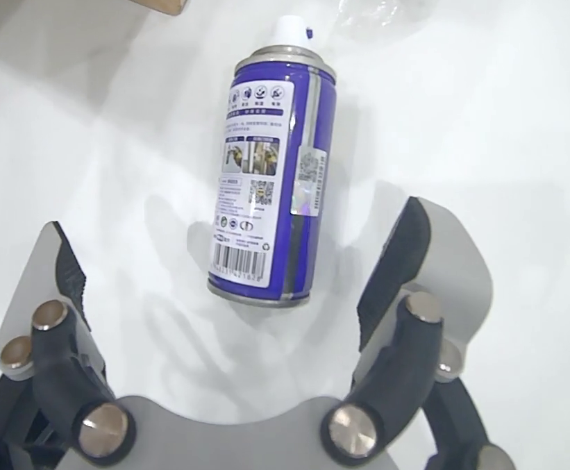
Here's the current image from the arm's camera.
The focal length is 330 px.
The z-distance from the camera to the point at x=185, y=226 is 17.8 cm.
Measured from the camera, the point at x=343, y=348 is 17.2 cm away.
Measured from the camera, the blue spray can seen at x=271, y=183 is 12.9 cm away.
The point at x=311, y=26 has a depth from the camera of 15.6 cm.
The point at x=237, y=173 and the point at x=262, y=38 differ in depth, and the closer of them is the point at x=237, y=173.
